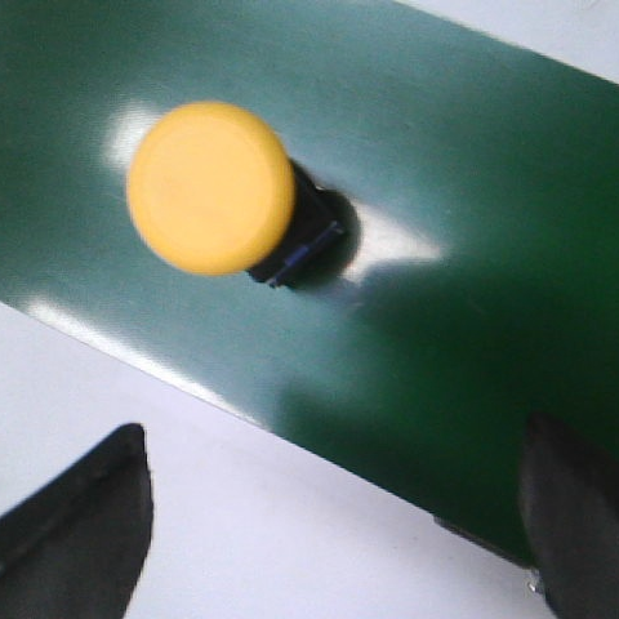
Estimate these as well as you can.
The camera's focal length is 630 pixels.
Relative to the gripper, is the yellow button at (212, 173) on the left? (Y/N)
Y
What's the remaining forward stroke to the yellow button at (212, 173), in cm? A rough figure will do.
4 centimeters
